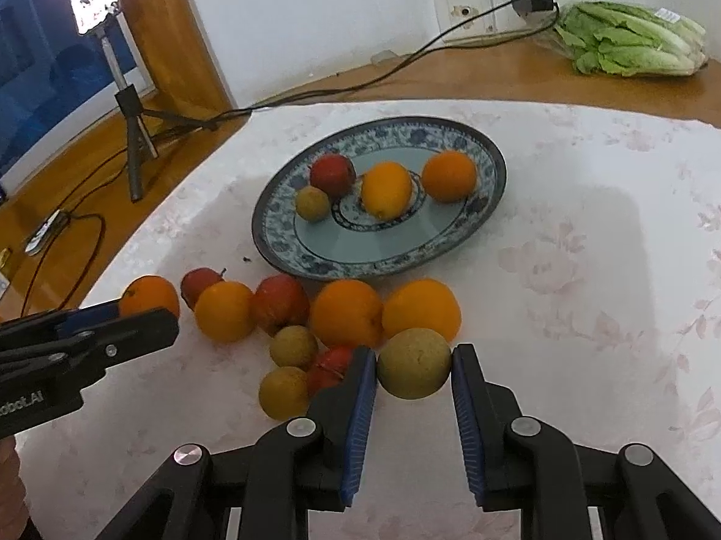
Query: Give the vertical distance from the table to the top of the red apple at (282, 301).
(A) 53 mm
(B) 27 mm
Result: (B)
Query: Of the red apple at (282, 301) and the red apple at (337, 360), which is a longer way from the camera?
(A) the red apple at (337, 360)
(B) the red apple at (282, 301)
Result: (B)
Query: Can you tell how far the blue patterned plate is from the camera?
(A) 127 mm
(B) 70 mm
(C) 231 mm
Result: (C)
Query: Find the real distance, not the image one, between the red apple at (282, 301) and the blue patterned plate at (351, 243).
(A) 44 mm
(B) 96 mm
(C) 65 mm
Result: (C)
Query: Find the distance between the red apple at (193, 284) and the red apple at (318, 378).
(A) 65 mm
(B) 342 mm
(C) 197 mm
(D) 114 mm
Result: (D)
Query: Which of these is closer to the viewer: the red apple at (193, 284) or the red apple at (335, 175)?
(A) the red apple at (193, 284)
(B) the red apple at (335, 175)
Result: (A)
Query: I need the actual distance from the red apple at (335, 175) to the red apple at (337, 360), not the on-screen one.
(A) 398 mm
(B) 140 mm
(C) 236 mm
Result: (B)
